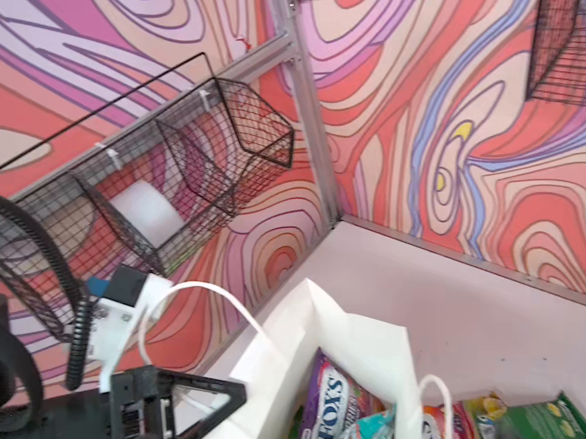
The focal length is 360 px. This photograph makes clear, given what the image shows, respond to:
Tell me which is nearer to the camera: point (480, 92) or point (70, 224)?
point (70, 224)

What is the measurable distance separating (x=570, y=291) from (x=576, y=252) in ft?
0.239

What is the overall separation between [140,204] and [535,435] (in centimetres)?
52.7

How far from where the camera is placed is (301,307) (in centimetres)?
35.5

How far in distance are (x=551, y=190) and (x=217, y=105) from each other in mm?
534

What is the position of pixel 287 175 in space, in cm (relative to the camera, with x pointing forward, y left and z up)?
(77.6, 0.9, 8.5)

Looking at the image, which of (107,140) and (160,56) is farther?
(160,56)

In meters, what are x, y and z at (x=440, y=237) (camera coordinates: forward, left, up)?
(0.723, -0.307, -0.037)

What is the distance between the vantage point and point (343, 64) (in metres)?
0.667

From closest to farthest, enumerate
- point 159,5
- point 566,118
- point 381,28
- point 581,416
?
point 581,416 < point 566,118 < point 159,5 < point 381,28

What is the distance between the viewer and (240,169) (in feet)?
2.214

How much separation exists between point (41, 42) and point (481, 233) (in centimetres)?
69.8

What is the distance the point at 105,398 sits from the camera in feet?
0.829

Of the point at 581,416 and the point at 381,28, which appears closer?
the point at 581,416

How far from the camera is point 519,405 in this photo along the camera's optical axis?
417 millimetres

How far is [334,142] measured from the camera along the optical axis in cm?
78.9

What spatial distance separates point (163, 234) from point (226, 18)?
358 mm

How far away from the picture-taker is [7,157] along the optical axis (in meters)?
0.446

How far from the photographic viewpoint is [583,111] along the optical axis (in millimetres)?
451

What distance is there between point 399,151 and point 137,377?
0.583 metres

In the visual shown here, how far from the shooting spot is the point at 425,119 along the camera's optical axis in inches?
24.21

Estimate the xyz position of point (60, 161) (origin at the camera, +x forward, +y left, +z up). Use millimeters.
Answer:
(481, 288, 66)

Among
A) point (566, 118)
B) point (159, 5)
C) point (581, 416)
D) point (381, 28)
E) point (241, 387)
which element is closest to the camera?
point (241, 387)
